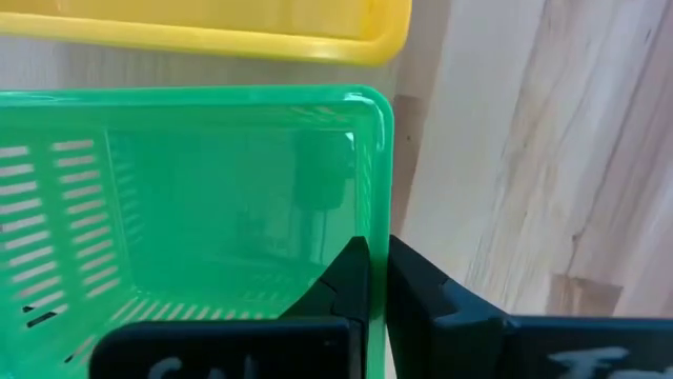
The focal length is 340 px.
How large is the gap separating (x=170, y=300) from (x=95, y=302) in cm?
3.7

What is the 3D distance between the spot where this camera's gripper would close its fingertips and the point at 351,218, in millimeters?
80

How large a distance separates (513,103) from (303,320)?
18.0cm

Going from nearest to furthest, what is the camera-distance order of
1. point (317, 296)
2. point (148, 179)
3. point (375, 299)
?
1. point (317, 296)
2. point (375, 299)
3. point (148, 179)

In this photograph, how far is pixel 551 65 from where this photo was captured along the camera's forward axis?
17.0 cm

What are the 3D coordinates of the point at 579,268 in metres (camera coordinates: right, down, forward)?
(0.139, 0.044, 0.195)

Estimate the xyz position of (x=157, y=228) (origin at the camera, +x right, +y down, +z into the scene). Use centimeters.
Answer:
(-10.6, 2.1, 19.6)

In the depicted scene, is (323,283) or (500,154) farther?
(500,154)

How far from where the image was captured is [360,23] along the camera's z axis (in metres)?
0.17

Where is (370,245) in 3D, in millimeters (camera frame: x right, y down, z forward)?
(8, 14, 88)

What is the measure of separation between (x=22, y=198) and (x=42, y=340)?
6.4 cm

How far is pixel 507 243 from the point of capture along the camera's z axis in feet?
0.65

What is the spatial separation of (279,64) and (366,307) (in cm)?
15.7

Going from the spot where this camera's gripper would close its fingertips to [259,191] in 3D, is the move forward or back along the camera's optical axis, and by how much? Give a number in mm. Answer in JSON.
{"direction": "forward", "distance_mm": 79}

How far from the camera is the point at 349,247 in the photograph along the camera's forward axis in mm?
95

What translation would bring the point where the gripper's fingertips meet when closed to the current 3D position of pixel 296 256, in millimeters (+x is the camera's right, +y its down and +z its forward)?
(-35, 17, 88)

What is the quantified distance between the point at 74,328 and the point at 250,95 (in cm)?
16.0

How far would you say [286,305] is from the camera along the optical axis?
19.6 centimetres

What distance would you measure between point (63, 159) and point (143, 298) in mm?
88

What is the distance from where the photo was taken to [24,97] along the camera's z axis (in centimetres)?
10.1

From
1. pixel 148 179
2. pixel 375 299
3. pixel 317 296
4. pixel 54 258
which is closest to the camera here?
pixel 317 296

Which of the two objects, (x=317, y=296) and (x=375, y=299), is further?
(x=375, y=299)

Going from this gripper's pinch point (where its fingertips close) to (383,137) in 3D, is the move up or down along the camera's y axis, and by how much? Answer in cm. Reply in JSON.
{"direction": "up", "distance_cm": 3.2}

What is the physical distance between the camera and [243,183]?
18.8 cm

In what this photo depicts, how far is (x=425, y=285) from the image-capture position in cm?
7.1

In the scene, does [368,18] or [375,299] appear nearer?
[375,299]

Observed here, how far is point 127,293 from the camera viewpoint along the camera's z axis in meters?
0.20
